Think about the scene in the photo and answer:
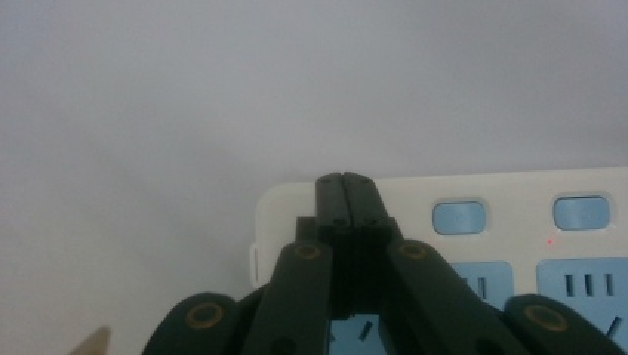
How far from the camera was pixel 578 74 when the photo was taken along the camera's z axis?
14.3 cm

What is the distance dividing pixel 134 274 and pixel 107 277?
0.01 metres

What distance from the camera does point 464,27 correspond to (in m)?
0.15

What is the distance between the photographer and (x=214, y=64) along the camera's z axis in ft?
0.51

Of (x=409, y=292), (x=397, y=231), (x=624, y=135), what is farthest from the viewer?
(x=624, y=135)

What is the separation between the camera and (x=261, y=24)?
15.4 centimetres

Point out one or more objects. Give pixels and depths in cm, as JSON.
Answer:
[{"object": "tiny red light", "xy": [550, 241], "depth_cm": 11.3}, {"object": "power strip", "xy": [519, 194], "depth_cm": 11.5}]

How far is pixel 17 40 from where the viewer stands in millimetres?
163

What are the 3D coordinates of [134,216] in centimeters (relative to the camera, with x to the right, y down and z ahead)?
(-8.8, 1.9, 15.6)

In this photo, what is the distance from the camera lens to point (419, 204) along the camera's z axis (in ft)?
0.39

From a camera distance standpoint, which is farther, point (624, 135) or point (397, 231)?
point (624, 135)

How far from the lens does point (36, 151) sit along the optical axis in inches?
6.33

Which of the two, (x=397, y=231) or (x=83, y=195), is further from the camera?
(x=83, y=195)

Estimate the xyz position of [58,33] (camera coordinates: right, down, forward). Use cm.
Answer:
(-12.9, -7.3, 16.1)

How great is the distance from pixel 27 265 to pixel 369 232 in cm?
17.8

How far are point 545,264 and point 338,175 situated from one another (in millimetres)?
80

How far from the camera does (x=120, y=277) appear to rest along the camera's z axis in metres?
0.16

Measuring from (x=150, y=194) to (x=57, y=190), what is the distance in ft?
0.16
